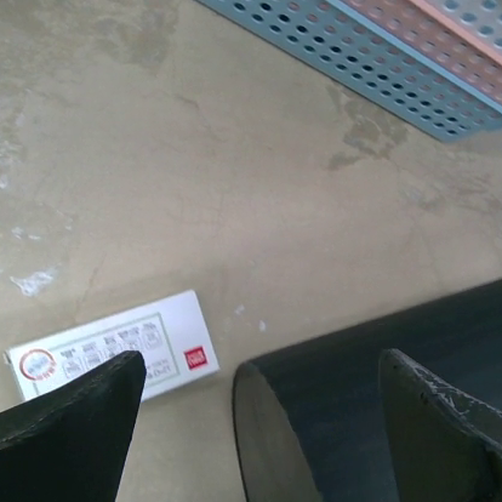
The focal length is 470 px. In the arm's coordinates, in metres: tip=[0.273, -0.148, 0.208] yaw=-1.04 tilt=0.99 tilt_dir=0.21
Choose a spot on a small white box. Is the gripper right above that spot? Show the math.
Small white box: at (165, 330)
Spot straight below the gripper: (160, 340)
Offset right in the picture ~ 0.002 m
Offset up in the picture ~ 0.006 m
Picture right, in the arm's axes = (cos(yaw), sin(yaw)) = (cos(-1.04), sin(-1.04)) = (0.506, -0.862)
Picture up, in the arm's axes = (-sin(yaw), cos(yaw)) = (0.862, 0.506)
Move = offset right * picture right + offset up * picture up = 0.002 * (0.506, -0.862) + 0.006 * (0.862, 0.506) = (0.006, 0.001) m
Target = tip + move = (0.273, -0.148) + (0.006, 0.001) = (0.279, -0.147) m
Distance to move = sqrt(0.006**2 + 0.001**2) = 0.006 m
Lined up (within 0.02 m)? 0.006 < 0.02, so yes
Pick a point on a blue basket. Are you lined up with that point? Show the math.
Blue basket: at (295, 18)
Spot straight below the gripper: (160, 340)
Offset right in the picture ~ 0.084 m
Offset up in the picture ~ 0.223 m
Picture right, in the arm's axes = (cos(yaw), sin(yaw)) = (cos(-1.04), sin(-1.04)) = (0.506, -0.862)
Picture up, in the arm's axes = (-sin(yaw), cos(yaw)) = (0.862, 0.506)
Move = offset right * picture right + offset up * picture up = 0.084 * (0.506, -0.862) + 0.223 * (0.862, 0.506) = (0.235, 0.040) m
Target = tip + move = (0.273, -0.148) + (0.235, 0.040) = (0.508, -0.108) m
Distance to move = sqrt(0.235**2 + 0.040**2) = 0.238 m
Lined up (within 0.02 m)? 0.238 >= 0.02, so no
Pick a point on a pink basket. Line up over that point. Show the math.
Pink basket: at (394, 9)
Spot straight below the gripper: (160, 340)
Offset right in the picture ~ 0.126 m
Offset up in the picture ~ 0.208 m
Picture right, in the arm's axes = (cos(yaw), sin(yaw)) = (cos(-1.04), sin(-1.04)) = (0.506, -0.862)
Picture up, in the arm's axes = (-sin(yaw), cos(yaw)) = (0.862, 0.506)
Move = offset right * picture right + offset up * picture up = 0.126 * (0.506, -0.862) + 0.208 * (0.862, 0.506) = (0.243, -0.003) m
Target = tip + move = (0.273, -0.148) + (0.243, -0.003) = (0.516, -0.151) m
Distance to move = sqrt(0.243**2 + (-0.003)**2) = 0.243 m
Lined up before the move (within 0.02 m)? 0.243 >= 0.02, so no
